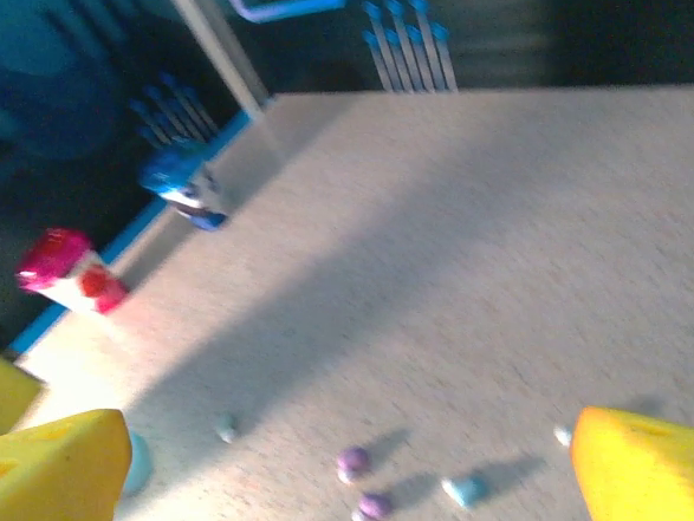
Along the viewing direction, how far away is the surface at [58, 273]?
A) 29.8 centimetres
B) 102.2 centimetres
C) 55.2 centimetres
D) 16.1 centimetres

C

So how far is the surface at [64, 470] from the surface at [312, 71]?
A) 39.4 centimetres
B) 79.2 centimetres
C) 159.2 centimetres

B

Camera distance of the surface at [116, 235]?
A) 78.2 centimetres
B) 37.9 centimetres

A

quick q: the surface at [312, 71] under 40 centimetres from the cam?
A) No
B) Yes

A

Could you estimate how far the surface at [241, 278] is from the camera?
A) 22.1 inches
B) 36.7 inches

A

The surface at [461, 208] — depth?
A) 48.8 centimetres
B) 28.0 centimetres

A

